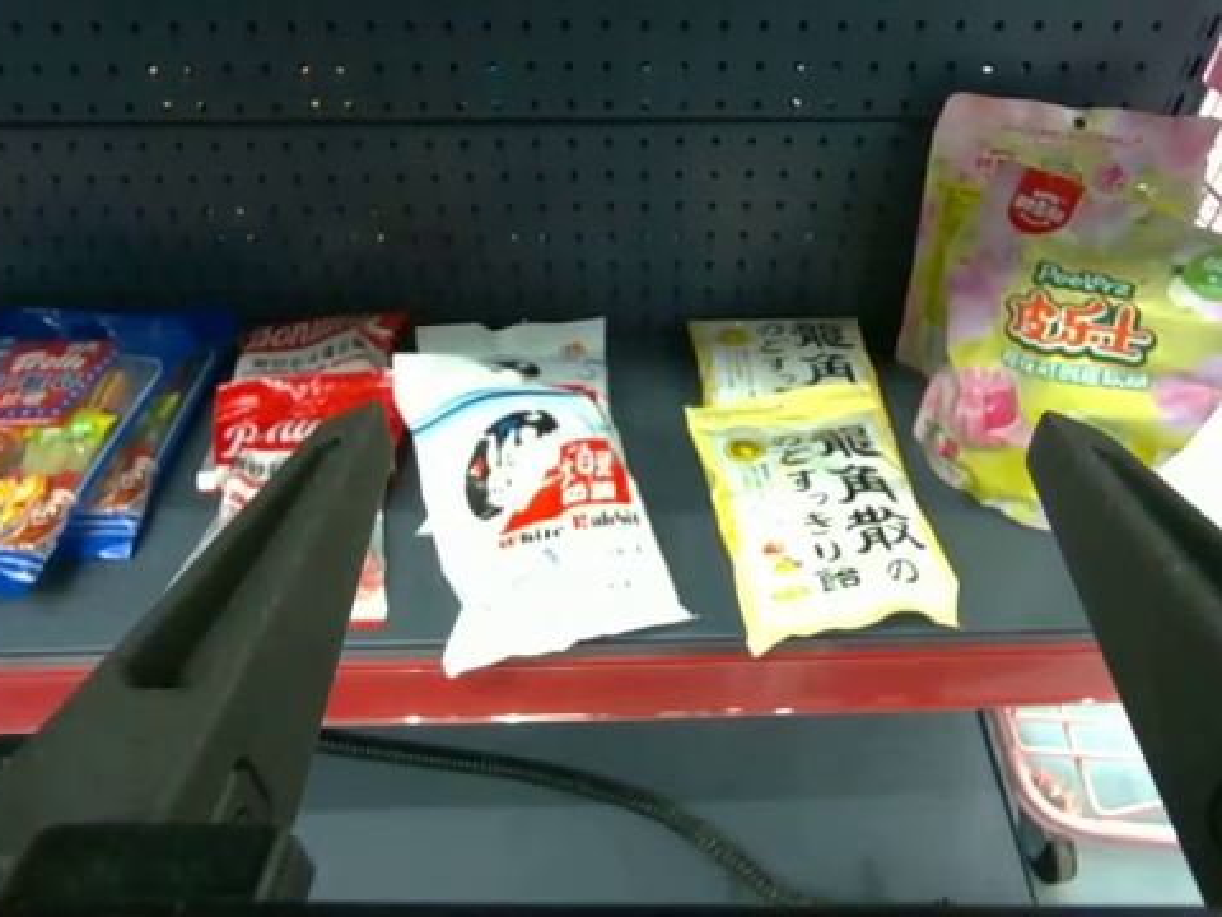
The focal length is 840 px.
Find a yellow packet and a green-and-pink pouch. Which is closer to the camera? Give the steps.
Yellow packet: at (821, 510), depth ≈ 48.4 cm
Green-and-pink pouch: at (1090, 332), depth ≈ 43.9 cm
Compare the depths: 43.9 < 48.4
Closer to the camera: green-and-pink pouch
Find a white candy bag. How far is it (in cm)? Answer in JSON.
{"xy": [540, 497], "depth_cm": 45.8}
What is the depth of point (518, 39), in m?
0.478
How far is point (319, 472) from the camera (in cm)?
11.0
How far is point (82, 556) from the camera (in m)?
0.478
